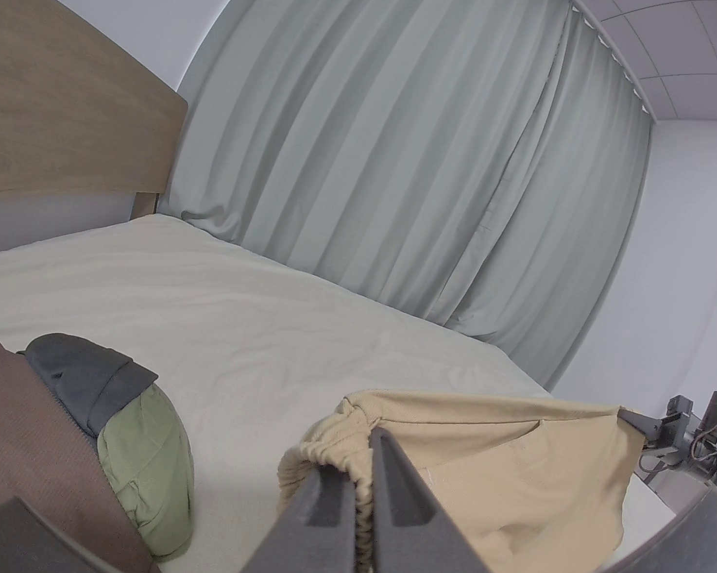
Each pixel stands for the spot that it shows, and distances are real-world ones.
pixel 185,157 to pixel 301,346 straight line = 890 mm
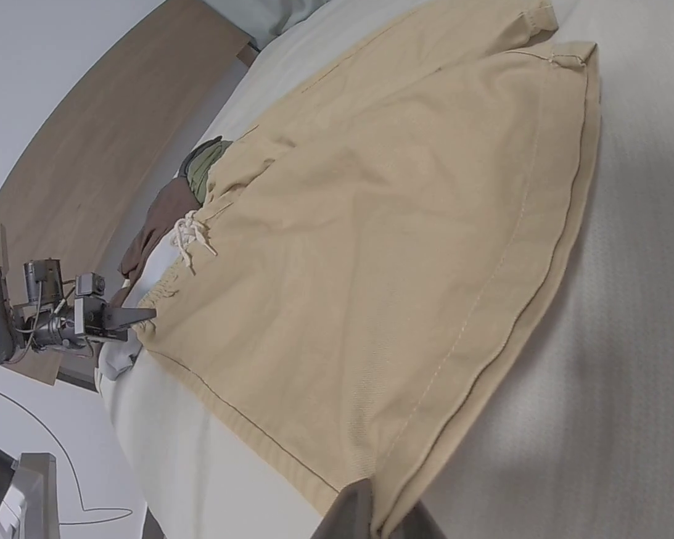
pixel 530,140 to pixel 143,101 straight line = 1294 mm
